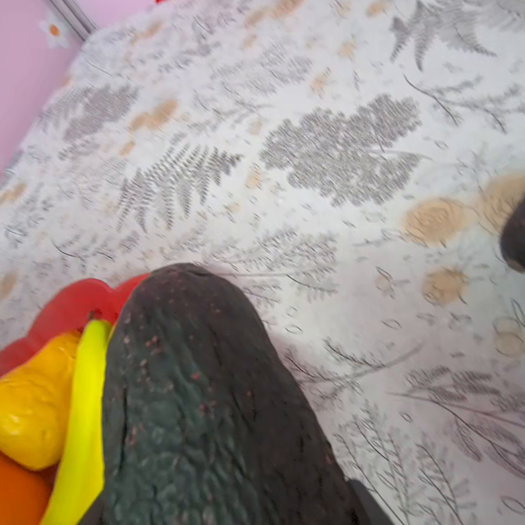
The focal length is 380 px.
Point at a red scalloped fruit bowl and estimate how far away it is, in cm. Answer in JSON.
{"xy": [87, 300], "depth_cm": 27.0}
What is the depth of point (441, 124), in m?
0.237
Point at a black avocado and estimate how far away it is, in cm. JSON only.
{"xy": [230, 523], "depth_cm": 6.3}
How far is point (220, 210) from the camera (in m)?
0.311
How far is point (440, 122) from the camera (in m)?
0.238
